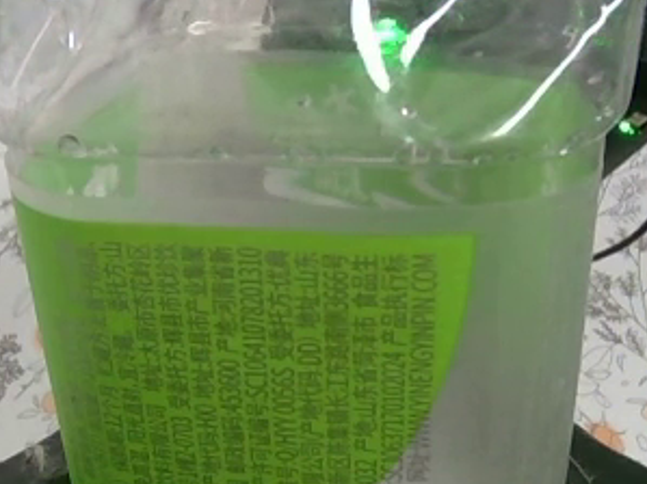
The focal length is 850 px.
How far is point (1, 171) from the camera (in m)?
0.515
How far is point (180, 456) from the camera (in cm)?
7.5
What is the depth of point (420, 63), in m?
0.064
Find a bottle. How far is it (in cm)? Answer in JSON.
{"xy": [312, 11], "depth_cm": 6.5}
